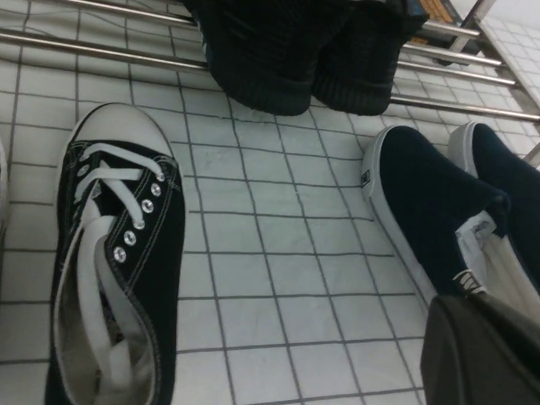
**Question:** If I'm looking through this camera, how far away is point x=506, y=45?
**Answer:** Point x=506, y=45 sits about 86.6 cm away.

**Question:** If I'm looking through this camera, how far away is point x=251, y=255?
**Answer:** Point x=251, y=255 sits about 41.8 cm away.

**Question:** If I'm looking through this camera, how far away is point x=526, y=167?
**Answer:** Point x=526, y=167 sits about 52.9 cm away.

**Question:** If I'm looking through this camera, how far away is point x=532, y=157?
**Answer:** Point x=532, y=157 sits about 63.0 cm away.

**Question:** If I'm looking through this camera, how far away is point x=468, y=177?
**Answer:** Point x=468, y=177 sits about 46.3 cm away.

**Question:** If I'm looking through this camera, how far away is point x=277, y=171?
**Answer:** Point x=277, y=171 sits about 49.2 cm away.

